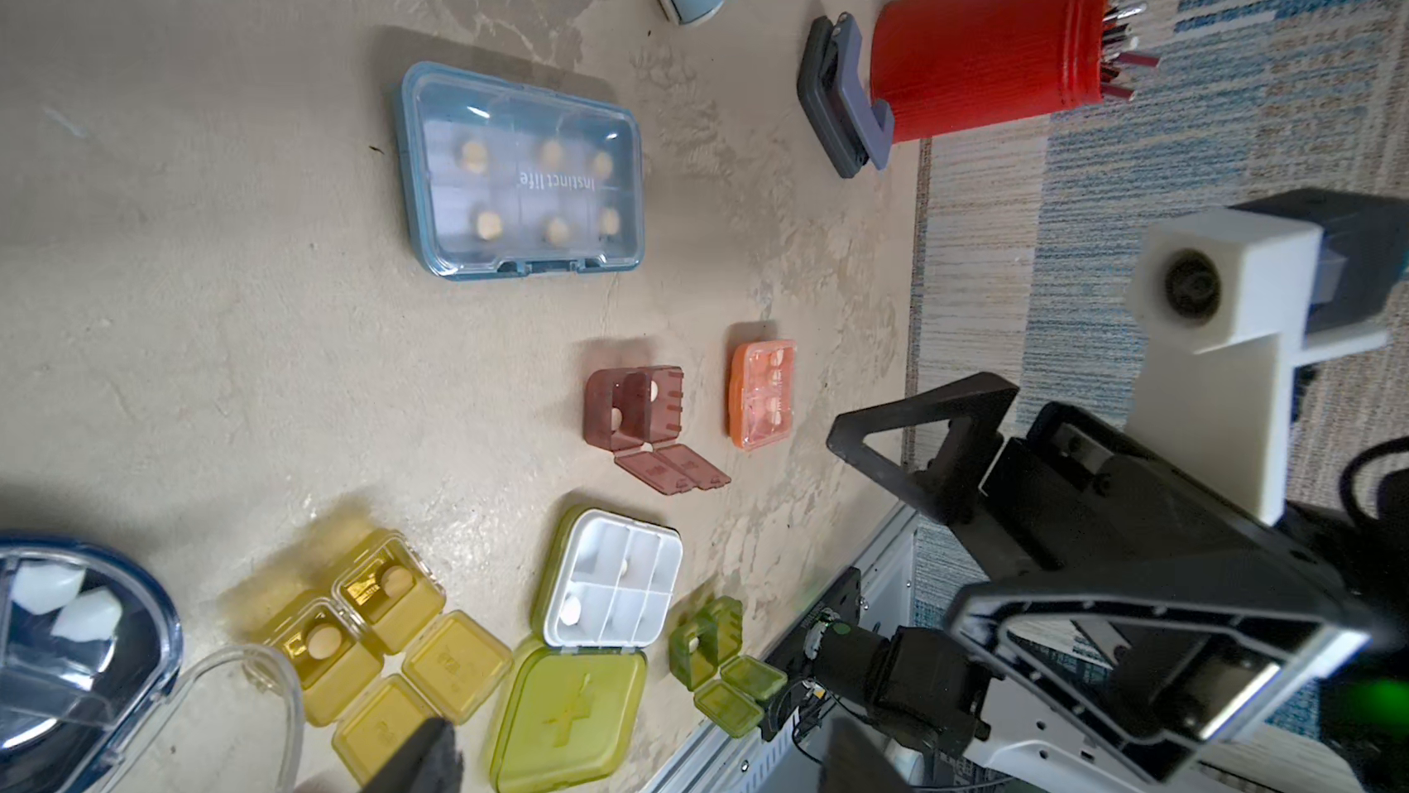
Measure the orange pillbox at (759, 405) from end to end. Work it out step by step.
Actual size ≈ 6.8 cm
Edges: (758, 447), (762, 341)
Size in the image = √((762 - 758)² + (447 - 341)²) = 106 px
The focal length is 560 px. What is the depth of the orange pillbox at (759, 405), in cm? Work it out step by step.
Depth = focal length · actual size / size in the image = 560 · 6.8 / 106 = 35.9 cm
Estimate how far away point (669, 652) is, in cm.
36.9
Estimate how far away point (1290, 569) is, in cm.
15.0
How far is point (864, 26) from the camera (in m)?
0.442
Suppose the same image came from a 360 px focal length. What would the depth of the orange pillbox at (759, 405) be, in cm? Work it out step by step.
Depth = focal length · actual size / size in the image = 360 · 6.8 / 106 = 23.1 cm
